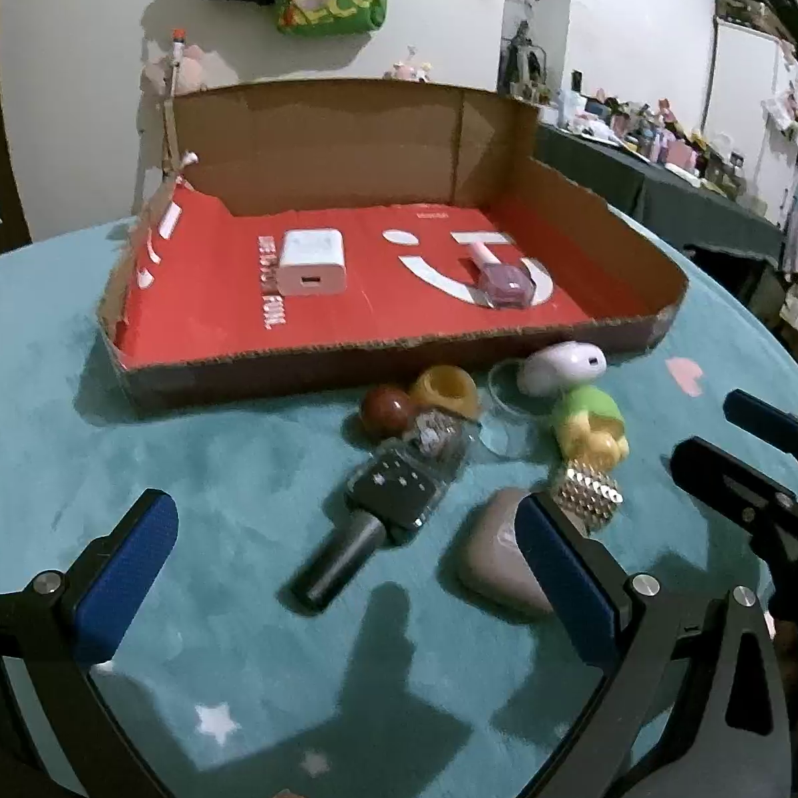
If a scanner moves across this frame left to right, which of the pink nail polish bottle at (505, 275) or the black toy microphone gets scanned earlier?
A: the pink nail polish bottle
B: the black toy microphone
B
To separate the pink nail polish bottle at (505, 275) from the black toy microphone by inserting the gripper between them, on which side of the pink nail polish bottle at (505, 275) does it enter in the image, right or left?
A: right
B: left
B
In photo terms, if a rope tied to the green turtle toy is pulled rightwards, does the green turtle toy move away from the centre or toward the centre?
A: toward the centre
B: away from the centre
B
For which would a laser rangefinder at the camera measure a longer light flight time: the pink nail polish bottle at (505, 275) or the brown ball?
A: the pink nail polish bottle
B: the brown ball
A
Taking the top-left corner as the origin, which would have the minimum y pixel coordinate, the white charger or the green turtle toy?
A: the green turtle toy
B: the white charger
B
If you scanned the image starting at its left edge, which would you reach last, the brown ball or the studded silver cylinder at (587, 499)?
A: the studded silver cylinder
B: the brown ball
A
